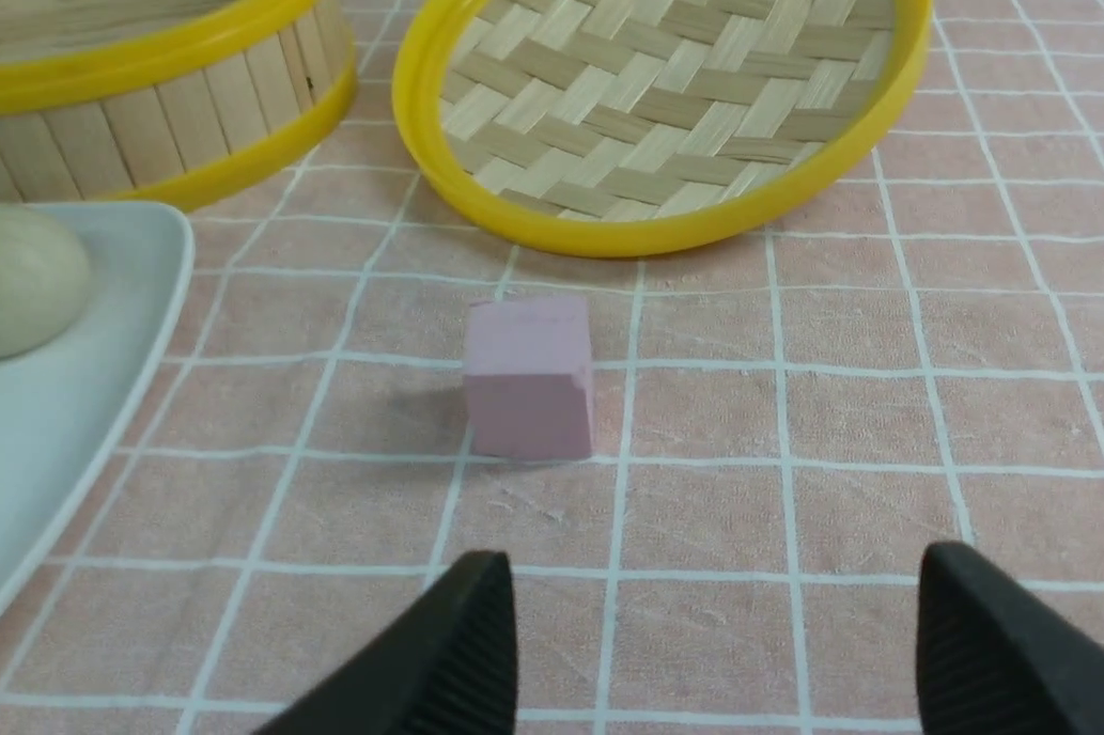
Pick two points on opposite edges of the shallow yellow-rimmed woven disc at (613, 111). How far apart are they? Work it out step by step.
Actual size ≈ 20.9 cm
Edge pixels: (395, 111), (899, 111)
Apparent size = 899 − 395 = 504 px
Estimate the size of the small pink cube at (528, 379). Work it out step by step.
Actual size ≈ 4.7 cm
Edge pixels: (526, 299), (531, 459)
Apparent size = √((531 − 526)² + (459 − 299)²) = 160 px
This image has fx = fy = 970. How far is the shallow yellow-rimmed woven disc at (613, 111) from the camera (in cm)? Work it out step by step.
Depth = focal length × actual size ÷ apparent size = 970 × 20.9 ÷ 504 = 40.2 cm
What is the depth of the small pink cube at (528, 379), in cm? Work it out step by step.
Depth = focal length × actual size ÷ apparent size = 970 × 4.7 ÷ 160 = 28.5 cm
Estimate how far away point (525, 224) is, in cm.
35.7
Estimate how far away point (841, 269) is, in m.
0.356
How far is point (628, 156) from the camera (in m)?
0.393
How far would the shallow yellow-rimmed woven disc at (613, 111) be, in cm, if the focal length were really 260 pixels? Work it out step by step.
Depth = focal length × actual size ÷ apparent size = 260 × 20.9 ÷ 504 = 10.8 cm
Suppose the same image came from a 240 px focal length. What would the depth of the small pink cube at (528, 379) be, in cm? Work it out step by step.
Depth = focal length × actual size ÷ apparent size = 240 × 4.7 ÷ 160 = 7.0 cm
